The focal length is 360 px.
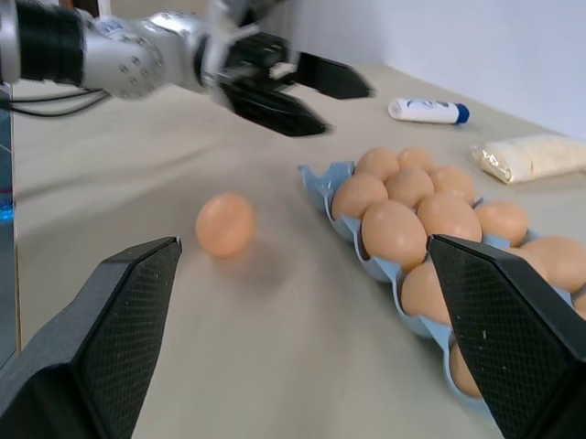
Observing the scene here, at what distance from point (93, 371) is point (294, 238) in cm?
24.1

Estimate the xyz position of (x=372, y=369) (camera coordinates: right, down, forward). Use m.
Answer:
(0.048, 0.085, 0.201)

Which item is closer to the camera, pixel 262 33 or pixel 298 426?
pixel 298 426

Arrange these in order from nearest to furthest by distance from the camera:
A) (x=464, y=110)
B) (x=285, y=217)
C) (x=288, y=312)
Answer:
(x=288, y=312), (x=285, y=217), (x=464, y=110)

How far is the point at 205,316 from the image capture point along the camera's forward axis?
218mm

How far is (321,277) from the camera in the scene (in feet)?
0.85

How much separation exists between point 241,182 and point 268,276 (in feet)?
0.43

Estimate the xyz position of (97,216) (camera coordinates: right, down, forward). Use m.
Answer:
(-0.151, 0.000, 0.288)

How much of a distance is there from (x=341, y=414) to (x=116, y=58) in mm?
271

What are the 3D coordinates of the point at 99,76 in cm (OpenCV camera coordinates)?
(-13.5, -10.1, 26.1)

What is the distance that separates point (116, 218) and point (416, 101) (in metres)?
0.49

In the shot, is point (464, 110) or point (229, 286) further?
point (464, 110)

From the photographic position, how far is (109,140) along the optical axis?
1.305 ft

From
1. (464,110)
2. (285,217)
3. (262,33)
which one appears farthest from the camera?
(464,110)

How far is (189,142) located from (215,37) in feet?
0.57

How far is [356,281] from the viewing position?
0.858 ft

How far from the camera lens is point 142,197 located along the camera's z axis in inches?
12.49

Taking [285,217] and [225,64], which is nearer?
[225,64]

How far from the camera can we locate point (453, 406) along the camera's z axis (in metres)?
0.19

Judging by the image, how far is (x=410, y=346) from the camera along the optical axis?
0.22 m

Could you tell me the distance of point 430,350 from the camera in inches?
8.53

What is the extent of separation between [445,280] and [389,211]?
15.9cm

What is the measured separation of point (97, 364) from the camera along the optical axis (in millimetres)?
58
